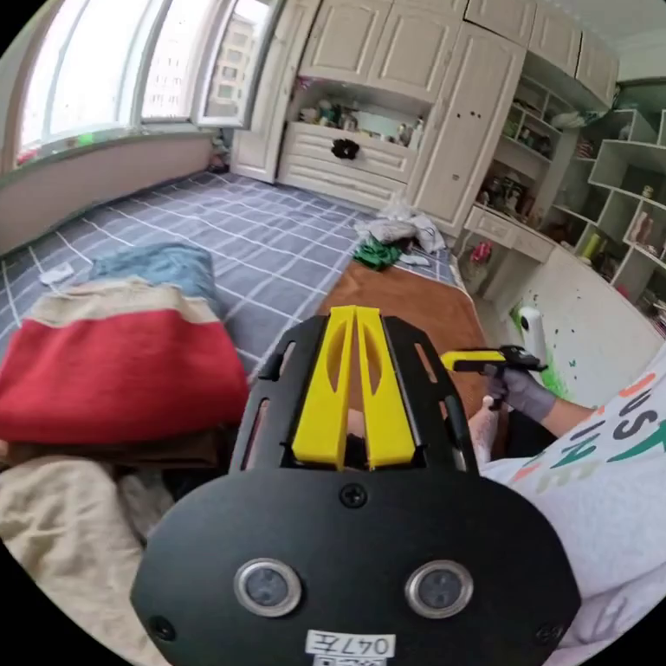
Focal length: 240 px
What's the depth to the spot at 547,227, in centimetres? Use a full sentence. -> The camera sees the spot at 547,227 at a depth of 269.0 centimetres.
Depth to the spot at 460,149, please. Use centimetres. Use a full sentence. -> From the lens, the spot at 460,149 is about 206.0 centimetres away.
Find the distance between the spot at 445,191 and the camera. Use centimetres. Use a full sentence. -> Relative to the camera, the spot at 445,191 sits at a depth of 240.5 centimetres.
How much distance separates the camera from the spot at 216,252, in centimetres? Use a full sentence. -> Measured from the camera, the spot at 216,252 is 134.1 centimetres away.
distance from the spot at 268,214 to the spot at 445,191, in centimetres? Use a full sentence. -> The vector from the spot at 268,214 to the spot at 445,191 has a length of 208.4 centimetres.
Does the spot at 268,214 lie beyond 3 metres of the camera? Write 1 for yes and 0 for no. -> 0
